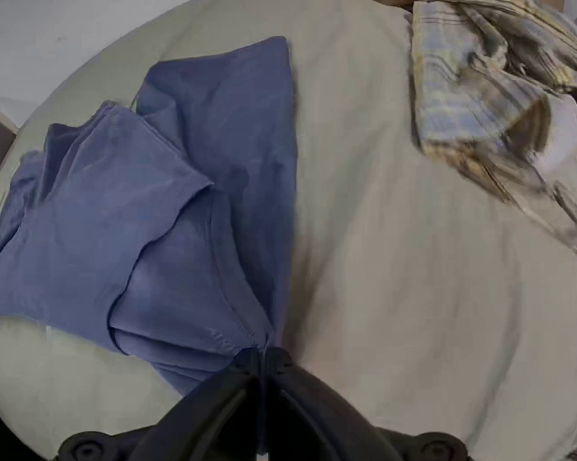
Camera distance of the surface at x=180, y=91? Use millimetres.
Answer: Its depth is about 220 millimetres.
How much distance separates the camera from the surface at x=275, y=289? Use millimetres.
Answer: It's about 148 millimetres away.
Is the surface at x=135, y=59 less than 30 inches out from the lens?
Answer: Yes.
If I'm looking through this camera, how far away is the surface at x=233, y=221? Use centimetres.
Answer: Close to 16.7 centimetres.
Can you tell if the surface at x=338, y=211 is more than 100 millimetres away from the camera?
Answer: Yes.
